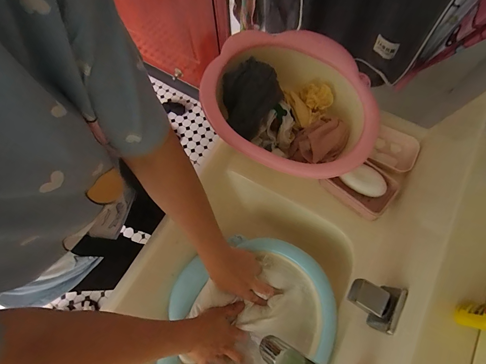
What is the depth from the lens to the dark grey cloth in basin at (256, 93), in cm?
50.5
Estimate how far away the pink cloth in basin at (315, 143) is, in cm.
51.9
